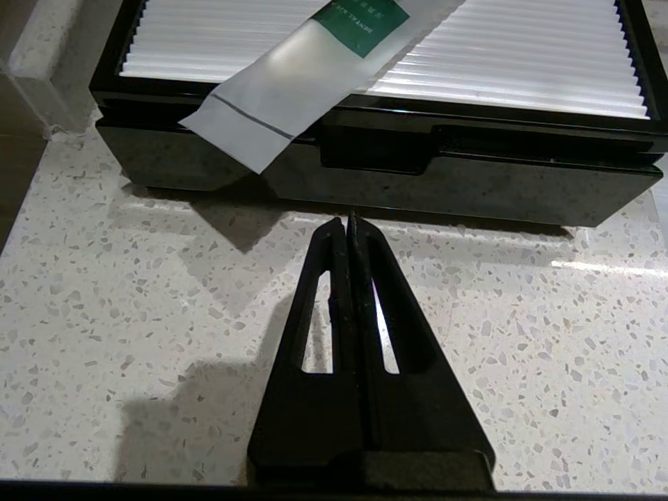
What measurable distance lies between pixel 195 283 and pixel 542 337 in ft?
0.508

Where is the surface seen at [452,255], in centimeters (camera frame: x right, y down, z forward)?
(5.5, 0.3, 21.5)

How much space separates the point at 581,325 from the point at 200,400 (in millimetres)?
168

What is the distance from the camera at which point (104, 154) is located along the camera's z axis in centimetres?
22.5

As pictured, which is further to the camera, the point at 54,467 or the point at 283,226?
the point at 283,226

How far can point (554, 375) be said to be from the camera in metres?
0.195

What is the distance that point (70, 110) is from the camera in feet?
0.708

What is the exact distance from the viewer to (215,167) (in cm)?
18.7

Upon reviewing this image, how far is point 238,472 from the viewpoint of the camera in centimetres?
16.8

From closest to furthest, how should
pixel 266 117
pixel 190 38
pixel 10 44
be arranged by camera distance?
pixel 266 117 → pixel 190 38 → pixel 10 44

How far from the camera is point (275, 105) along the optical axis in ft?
0.483

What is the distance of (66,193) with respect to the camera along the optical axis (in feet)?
0.701

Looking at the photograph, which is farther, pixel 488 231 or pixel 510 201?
pixel 488 231

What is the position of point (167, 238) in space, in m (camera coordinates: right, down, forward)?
(-0.078, -0.006, 0.208)

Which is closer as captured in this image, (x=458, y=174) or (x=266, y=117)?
(x=266, y=117)

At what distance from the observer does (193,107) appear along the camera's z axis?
0.163 meters

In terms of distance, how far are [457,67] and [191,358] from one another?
156 mm

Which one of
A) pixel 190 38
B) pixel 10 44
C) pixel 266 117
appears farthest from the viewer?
pixel 10 44

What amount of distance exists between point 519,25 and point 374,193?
0.289 feet

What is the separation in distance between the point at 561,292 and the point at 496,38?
114 millimetres

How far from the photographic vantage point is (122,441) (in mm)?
170

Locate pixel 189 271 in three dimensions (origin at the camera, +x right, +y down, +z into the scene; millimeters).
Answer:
(-65, 9, 202)

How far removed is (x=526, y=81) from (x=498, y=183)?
0.039m
